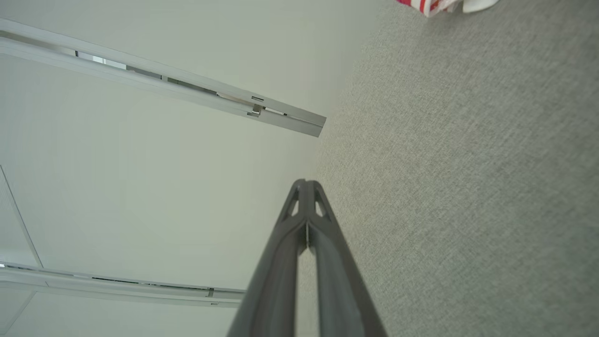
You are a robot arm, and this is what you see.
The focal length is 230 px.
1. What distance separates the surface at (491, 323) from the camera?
116 mm
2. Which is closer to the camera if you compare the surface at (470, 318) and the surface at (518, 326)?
the surface at (518, 326)
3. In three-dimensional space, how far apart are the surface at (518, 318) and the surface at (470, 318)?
26 mm
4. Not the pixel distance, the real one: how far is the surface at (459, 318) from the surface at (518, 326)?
31 mm
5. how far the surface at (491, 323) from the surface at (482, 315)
5 mm
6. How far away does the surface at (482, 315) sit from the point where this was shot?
120 mm
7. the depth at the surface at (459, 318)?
131 mm
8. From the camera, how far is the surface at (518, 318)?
105 mm
